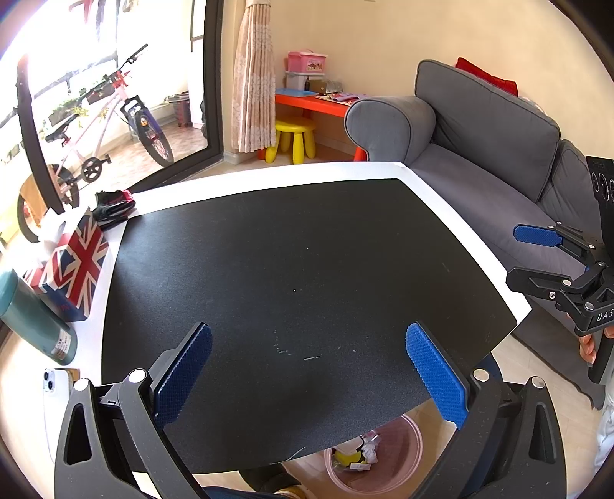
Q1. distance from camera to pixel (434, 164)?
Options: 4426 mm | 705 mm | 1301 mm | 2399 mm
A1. 705 mm

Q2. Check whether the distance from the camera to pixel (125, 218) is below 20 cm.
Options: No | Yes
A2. No

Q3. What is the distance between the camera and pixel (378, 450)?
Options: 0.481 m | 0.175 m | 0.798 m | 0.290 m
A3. 0.481 m

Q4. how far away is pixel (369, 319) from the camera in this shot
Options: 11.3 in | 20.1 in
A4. 11.3 in

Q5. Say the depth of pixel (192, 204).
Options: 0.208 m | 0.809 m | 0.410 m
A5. 0.410 m

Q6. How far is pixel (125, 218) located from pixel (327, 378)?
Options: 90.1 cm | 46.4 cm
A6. 46.4 cm

